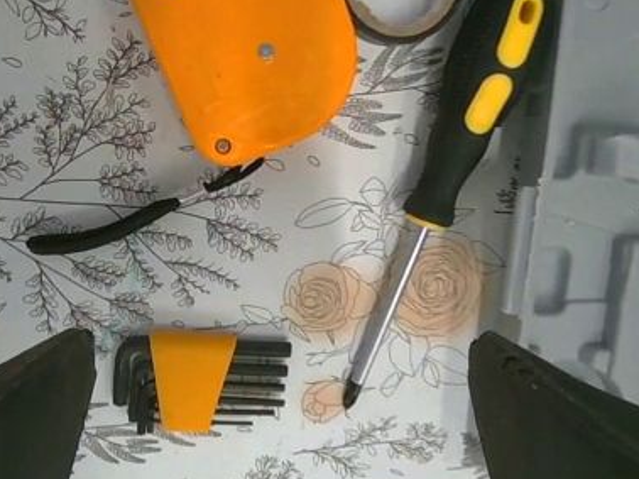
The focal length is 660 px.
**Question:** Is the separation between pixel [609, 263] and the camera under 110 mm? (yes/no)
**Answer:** No.

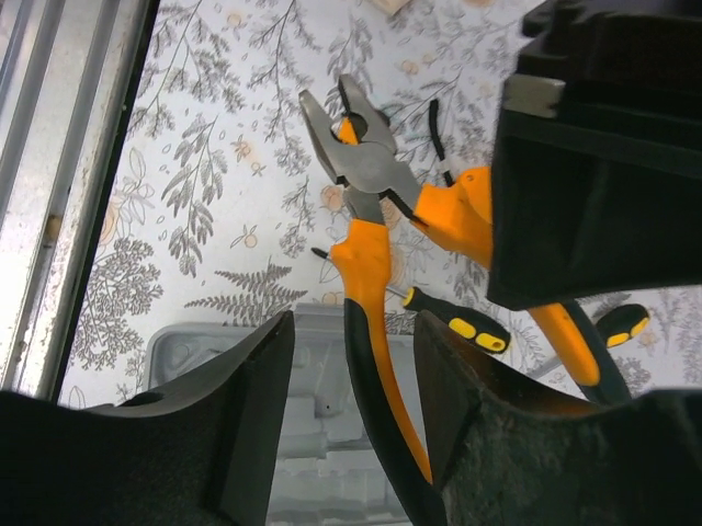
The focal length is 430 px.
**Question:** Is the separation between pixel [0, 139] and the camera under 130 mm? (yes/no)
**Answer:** No.

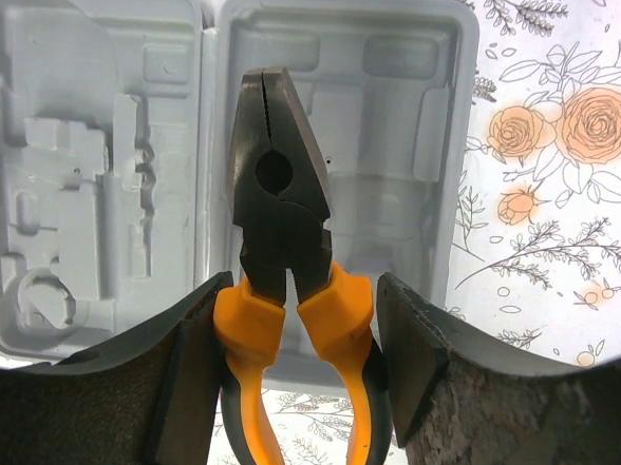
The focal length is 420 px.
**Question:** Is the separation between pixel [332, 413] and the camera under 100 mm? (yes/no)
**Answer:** No.

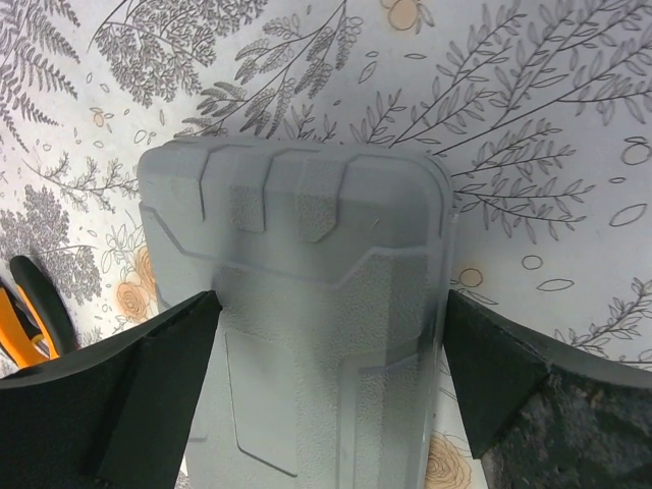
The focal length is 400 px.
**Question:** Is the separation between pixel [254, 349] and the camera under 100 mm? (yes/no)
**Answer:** No.

